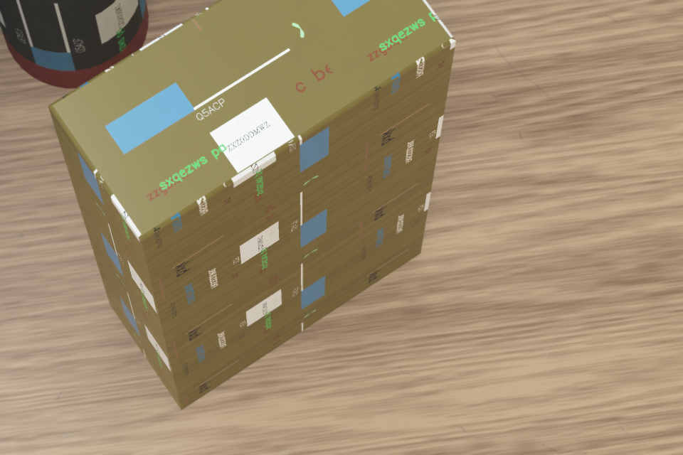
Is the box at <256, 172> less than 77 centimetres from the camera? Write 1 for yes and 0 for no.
1
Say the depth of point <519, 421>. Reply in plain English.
That's 65.5 centimetres.
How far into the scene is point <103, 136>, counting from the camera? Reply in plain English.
Point <103, 136> sits about 50.2 centimetres away.
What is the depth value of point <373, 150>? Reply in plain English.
The depth is 54.6 centimetres.
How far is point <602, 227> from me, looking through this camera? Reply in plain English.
The depth is 67.4 centimetres.
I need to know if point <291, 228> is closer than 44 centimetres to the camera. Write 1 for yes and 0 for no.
0
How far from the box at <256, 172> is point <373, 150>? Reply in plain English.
Just about 5.0 centimetres.
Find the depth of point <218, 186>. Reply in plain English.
About 49.9 centimetres from the camera.
